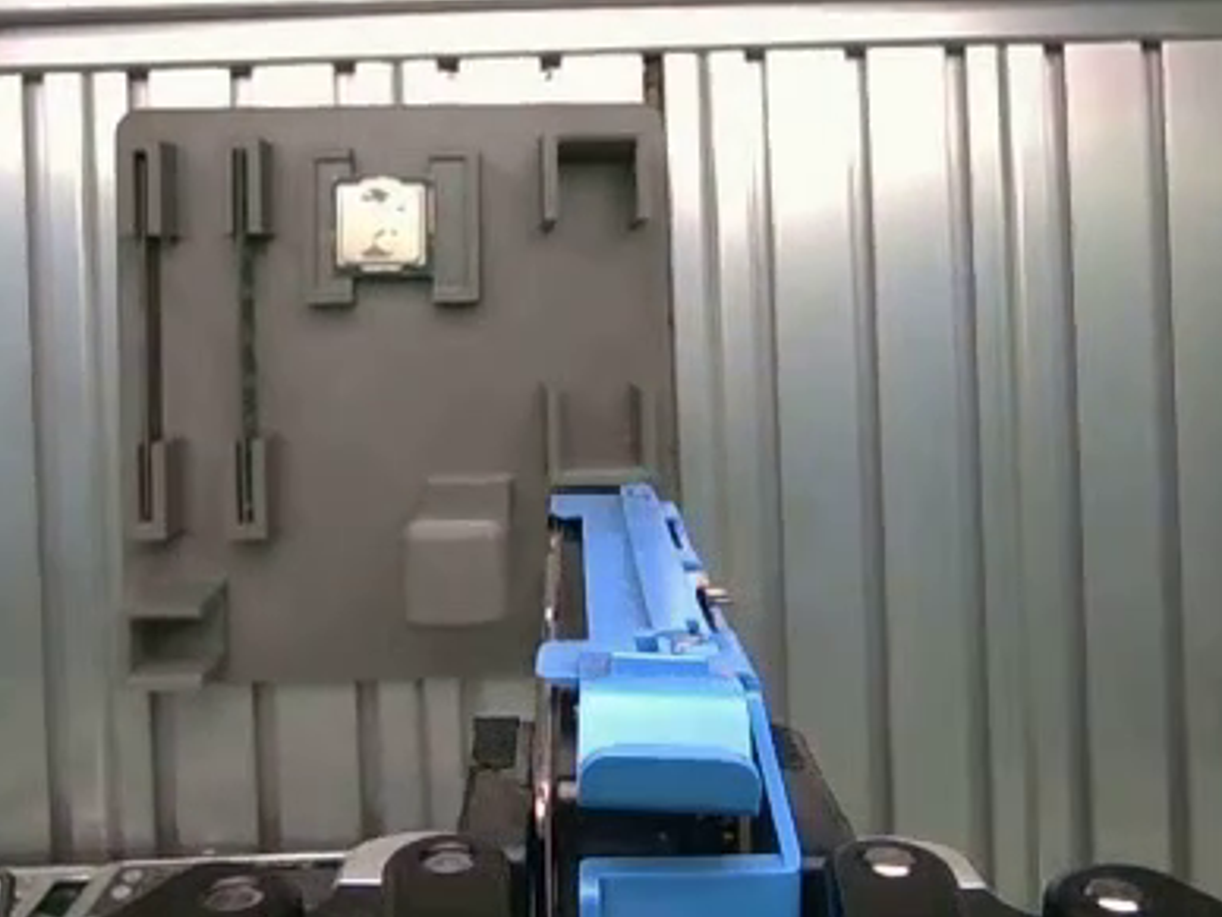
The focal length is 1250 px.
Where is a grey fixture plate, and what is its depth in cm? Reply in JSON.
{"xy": [401, 386], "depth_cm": 47.1}
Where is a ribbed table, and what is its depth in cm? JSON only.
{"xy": [1138, 464], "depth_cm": 49.5}
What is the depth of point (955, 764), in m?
0.490
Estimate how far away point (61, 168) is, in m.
0.477
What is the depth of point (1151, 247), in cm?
49.5
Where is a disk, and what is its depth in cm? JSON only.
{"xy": [644, 622], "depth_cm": 15.9}
